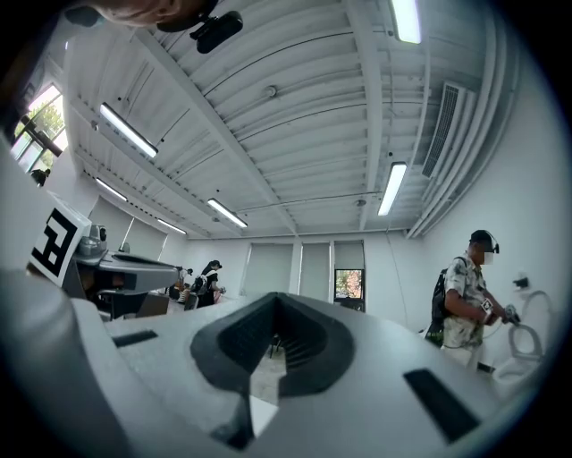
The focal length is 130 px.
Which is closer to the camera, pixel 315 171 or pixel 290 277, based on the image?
pixel 315 171

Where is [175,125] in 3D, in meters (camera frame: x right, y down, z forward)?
(-1.438, -1.398, 1.301)

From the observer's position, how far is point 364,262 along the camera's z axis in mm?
2964

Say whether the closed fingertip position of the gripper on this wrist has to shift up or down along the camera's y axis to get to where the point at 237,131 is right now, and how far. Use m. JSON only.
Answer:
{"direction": "up", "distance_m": 1.267}

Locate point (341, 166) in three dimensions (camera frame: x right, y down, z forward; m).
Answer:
(0.883, -0.879, 1.758)

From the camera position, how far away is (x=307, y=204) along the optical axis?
8.849 feet

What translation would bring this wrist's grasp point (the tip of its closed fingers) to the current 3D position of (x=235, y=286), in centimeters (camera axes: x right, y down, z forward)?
(-135.3, 172.5, 366.8)

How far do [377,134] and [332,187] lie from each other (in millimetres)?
1138

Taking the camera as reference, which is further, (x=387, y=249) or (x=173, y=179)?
(x=387, y=249)

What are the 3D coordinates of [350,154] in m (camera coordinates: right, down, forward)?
(0.931, -0.975, 1.550)

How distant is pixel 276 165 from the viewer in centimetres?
192.6

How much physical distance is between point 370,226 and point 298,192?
6.617 feet

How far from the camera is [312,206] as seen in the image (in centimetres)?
272.3

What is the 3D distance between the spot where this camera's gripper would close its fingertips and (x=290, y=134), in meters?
1.790

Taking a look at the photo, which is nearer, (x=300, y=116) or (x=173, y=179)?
(x=300, y=116)

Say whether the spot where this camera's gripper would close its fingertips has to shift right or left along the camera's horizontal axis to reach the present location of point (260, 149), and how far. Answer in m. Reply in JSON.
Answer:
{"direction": "left", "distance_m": 0.268}

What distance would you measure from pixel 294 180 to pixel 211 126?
4.658ft

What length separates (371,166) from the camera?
1467mm

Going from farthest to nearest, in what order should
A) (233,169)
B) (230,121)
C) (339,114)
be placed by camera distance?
(233,169)
(230,121)
(339,114)

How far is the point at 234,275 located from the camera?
395.5 cm

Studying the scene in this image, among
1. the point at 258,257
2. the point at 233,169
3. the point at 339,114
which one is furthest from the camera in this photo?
the point at 258,257

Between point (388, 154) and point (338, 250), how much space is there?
2.535 meters

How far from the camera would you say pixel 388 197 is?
1.678 metres

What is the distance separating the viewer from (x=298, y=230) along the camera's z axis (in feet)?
11.853

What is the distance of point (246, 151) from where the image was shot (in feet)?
5.715

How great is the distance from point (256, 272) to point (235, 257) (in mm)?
931

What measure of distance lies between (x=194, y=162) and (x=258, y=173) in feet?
3.756
